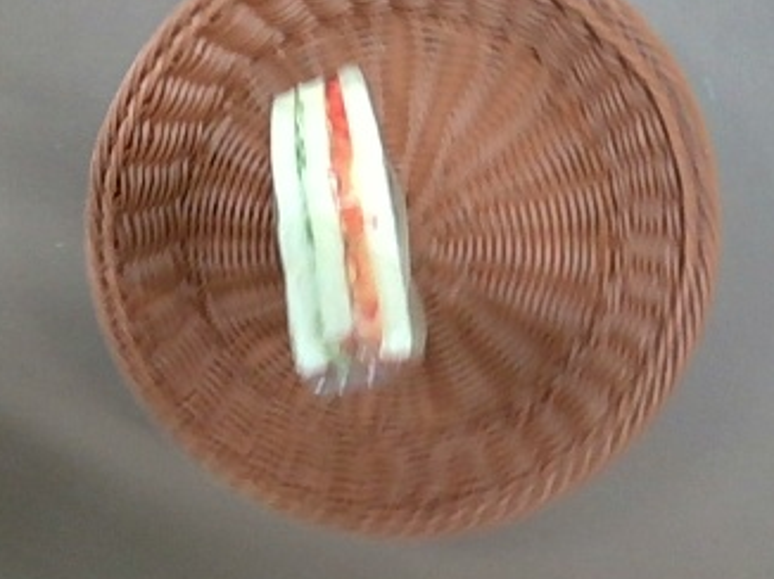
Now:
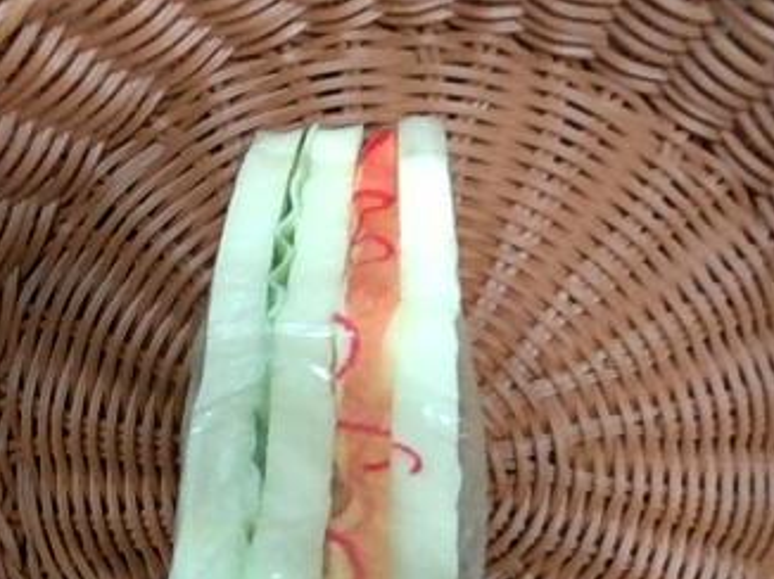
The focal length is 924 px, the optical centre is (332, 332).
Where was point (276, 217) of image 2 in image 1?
[293, 135]
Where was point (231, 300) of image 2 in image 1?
[282, 178]
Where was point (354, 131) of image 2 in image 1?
[319, 81]
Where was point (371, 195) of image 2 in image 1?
[333, 110]
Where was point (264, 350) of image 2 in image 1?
[302, 194]
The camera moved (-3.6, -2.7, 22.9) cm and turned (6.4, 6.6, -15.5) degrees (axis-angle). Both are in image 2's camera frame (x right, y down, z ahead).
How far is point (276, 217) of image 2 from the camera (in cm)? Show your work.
Match in image 1: (293, 135)
Lens distortion: small
Without the rotation = (293, 135) rotated by (-6.4, -6.6, 15.5) degrees = (228, 221)
Shift in x = 228 − 276 = -48 px
Pixels from centre = 228 − 332 = -104 px
Depth = (focal length × move right − pixels from centre × move ahead) / shift = (924 × (-3.6) − (-104) × 22.9) / (-48) = (-3326.4 − (-2381.6)) / (-48) = -944.8 / (-48) = 19.7 cm
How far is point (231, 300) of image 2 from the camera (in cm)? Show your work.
Match in image 1: (282, 178)
Lens distortion: small
Without the rotation = (282, 178) rotated by (-6.4, -6.6, 15.5) degrees = (206, 258)
Shift in y = 258 − 300 = -42 px
Pixels from centre = 258 − 332 = -74 px
Depth = (focal length × move down − pixels from centre × move ahead) / shift = (924 × (-2.7) − (-74) × 22.9) / (-42) = (-2494.8 − (-1694.6)) / (-42) = -800.2 / (-42) = 19.1 cm
